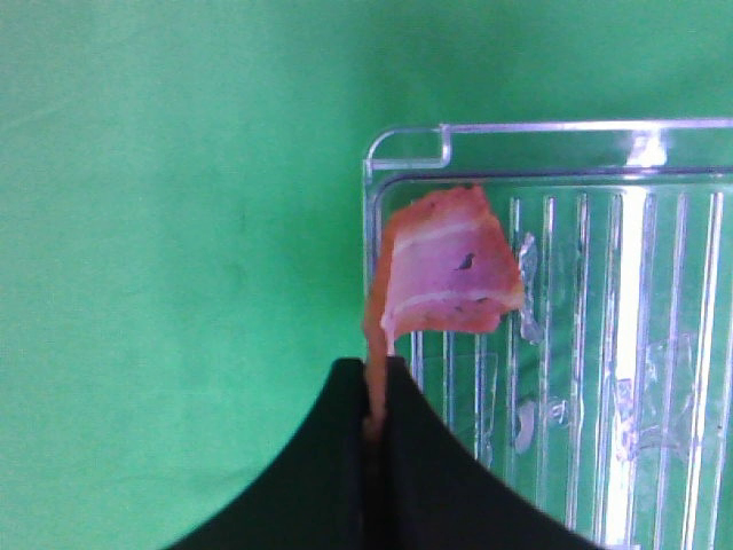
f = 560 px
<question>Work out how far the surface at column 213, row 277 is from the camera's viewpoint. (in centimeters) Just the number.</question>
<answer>19.2</answer>
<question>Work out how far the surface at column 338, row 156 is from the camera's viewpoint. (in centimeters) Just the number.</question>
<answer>18.6</answer>
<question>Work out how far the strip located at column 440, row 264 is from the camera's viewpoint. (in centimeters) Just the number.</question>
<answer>18.5</answer>
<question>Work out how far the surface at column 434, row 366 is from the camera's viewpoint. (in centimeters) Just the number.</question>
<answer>19.8</answer>
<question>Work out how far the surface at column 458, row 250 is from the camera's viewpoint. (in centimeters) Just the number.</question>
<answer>18.5</answer>
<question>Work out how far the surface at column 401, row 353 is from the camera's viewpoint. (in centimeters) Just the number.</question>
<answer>19.7</answer>
